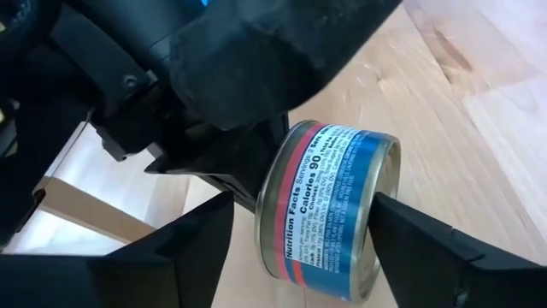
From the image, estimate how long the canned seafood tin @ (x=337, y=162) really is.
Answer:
around 64 millimetres
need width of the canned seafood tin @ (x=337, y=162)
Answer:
39 millimetres
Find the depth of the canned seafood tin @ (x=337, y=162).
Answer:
It's roughly 99 millimetres from the lens.
